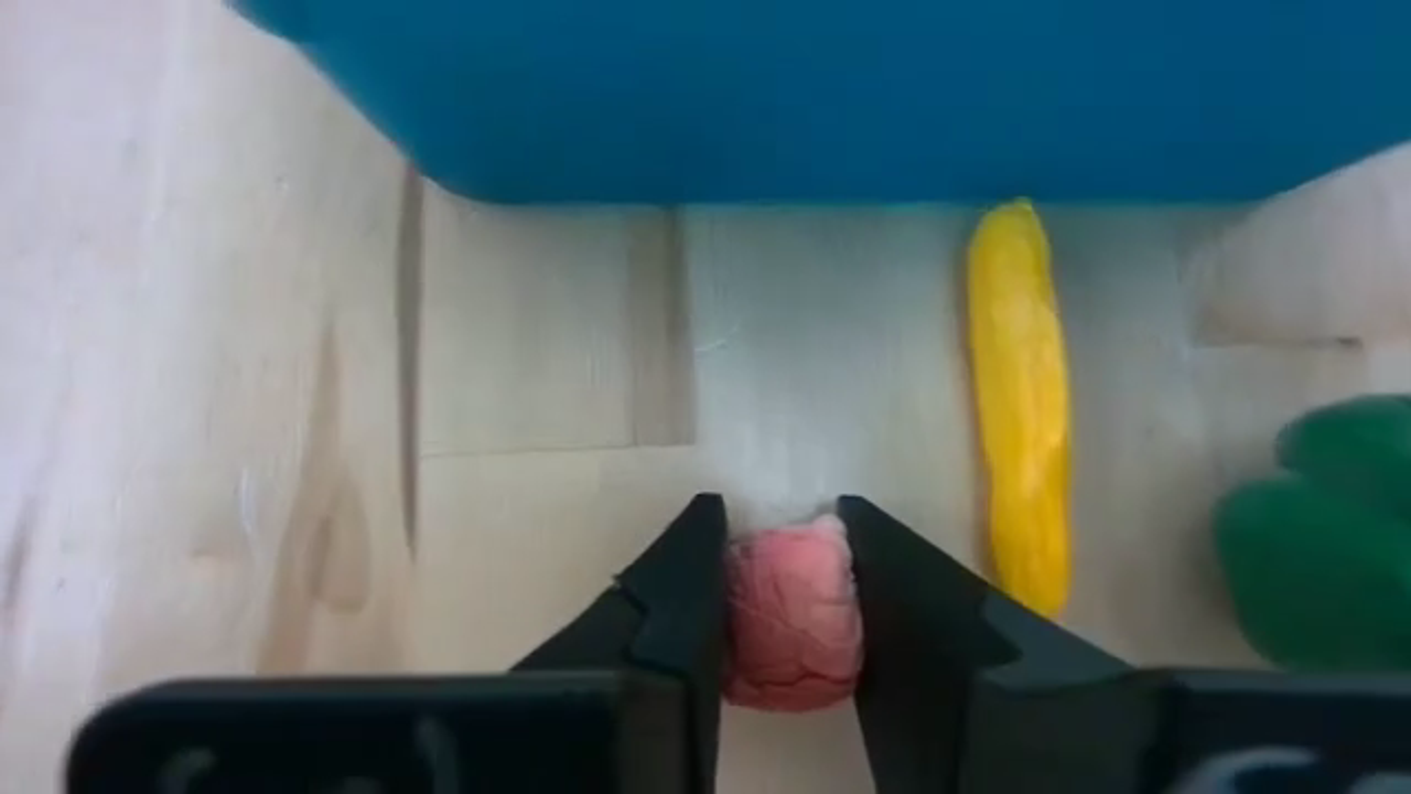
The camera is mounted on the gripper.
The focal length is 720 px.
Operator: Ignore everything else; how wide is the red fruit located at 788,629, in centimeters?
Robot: Best guess: 1.5 centimeters.
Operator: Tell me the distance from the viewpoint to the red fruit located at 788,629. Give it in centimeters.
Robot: The depth is 8.6 centimeters.
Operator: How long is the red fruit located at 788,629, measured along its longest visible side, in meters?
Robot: around 0.022 meters
